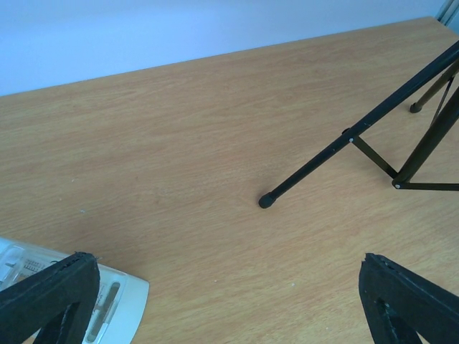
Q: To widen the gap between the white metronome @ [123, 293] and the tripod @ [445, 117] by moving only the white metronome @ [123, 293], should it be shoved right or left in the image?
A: left
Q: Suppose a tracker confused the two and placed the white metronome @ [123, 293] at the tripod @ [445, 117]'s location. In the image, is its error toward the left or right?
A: right
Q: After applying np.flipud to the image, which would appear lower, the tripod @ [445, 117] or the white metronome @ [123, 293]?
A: the tripod
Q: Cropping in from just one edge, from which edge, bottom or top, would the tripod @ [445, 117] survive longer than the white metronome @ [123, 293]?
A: bottom
